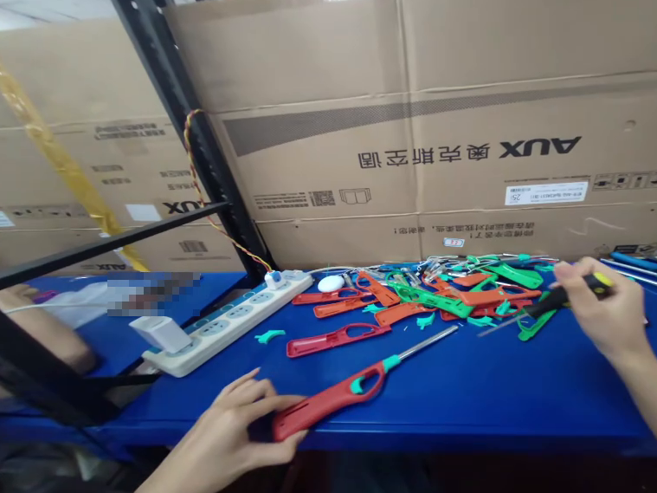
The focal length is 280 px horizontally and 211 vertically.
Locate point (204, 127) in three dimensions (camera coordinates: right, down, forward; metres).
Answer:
(-0.210, -0.283, 0.556)

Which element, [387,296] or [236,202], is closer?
[387,296]

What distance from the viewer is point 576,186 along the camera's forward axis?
40.8cm

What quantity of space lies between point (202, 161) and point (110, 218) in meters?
0.331

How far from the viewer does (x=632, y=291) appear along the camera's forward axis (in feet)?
0.590

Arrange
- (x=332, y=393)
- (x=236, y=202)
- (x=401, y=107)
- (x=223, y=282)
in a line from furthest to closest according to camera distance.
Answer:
(x=223, y=282) > (x=236, y=202) > (x=401, y=107) > (x=332, y=393)

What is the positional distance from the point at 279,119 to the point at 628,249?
2.569ft

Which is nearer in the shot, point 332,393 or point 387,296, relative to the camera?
point 332,393

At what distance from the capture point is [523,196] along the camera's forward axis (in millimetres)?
447

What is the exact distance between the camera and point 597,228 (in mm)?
443

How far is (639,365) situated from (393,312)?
1.052 ft

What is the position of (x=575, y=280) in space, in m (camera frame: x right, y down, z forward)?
(0.199, 0.038, 0.185)

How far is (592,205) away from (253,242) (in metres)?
0.722

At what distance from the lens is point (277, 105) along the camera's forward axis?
49.3 cm

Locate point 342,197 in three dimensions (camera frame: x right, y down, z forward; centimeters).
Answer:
(3.2, -12.9, 56.1)

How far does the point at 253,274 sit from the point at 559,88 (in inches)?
29.92

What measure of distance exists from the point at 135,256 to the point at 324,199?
0.565m

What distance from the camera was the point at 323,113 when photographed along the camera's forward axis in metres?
0.480

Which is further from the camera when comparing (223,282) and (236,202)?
(223,282)

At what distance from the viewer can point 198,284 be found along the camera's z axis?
0.762 metres

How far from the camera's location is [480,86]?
14.60 inches

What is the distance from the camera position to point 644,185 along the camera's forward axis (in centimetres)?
37.4

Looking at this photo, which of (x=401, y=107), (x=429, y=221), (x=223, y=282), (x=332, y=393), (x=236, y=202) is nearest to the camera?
(x=332, y=393)
